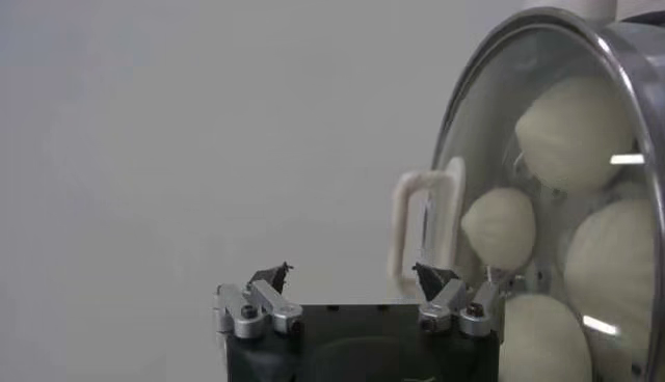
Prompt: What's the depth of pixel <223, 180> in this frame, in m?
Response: 0.560

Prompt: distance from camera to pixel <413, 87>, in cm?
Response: 56.9

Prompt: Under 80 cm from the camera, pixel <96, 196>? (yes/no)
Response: Yes.

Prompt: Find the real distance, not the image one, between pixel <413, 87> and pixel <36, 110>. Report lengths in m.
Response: 0.611

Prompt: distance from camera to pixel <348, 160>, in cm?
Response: 56.7

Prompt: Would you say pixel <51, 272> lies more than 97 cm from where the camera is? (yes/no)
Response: No.

